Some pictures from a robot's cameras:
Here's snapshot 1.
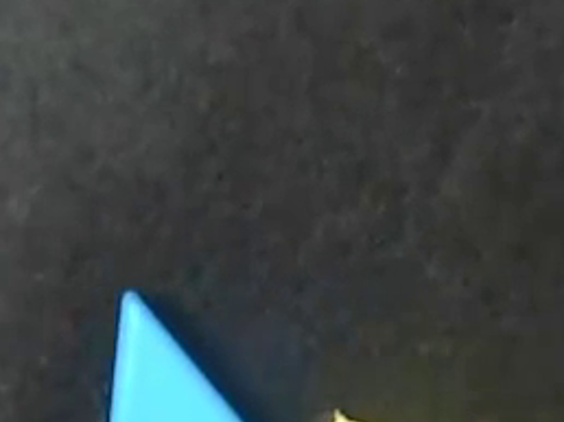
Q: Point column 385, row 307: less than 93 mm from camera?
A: No.
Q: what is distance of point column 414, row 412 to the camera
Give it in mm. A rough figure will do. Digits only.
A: 118
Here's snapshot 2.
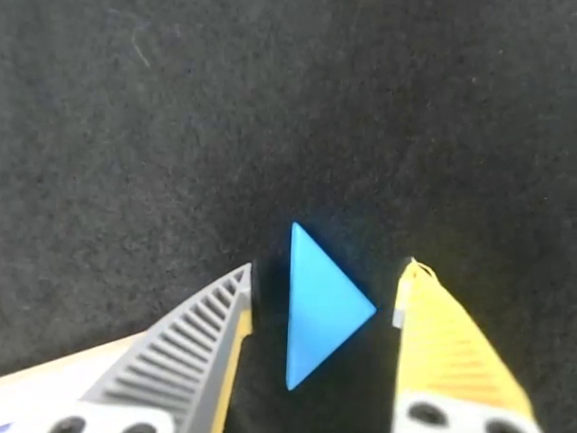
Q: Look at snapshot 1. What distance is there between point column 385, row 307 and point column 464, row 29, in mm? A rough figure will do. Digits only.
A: 32
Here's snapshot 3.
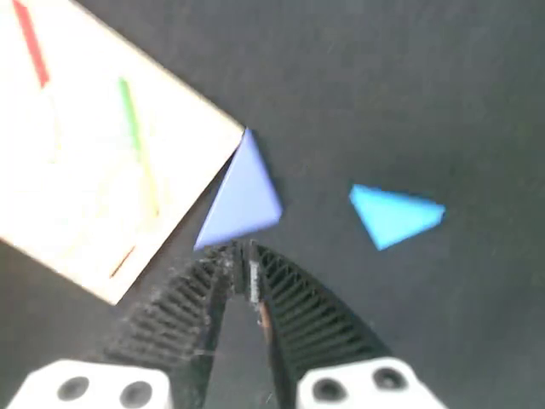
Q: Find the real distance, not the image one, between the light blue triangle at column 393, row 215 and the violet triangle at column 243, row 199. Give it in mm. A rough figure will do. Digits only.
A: 80
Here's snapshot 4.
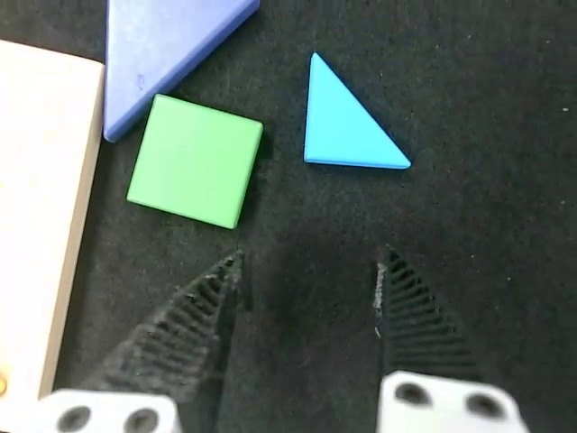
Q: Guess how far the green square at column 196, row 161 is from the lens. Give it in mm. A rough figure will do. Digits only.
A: 137
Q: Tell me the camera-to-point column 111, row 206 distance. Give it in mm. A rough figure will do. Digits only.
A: 142
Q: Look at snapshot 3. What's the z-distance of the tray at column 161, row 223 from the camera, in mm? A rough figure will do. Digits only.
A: 206
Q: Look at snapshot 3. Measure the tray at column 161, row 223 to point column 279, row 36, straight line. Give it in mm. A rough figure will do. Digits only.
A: 111
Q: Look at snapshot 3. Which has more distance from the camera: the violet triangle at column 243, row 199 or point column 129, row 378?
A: violet triangle at column 243, row 199
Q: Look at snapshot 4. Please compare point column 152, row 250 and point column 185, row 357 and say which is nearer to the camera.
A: point column 185, row 357
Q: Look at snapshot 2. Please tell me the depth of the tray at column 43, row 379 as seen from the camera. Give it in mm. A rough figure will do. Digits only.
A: 113
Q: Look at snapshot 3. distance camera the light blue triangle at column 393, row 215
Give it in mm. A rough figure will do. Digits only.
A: 205
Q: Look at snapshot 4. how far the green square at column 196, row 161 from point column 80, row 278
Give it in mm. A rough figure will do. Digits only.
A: 58
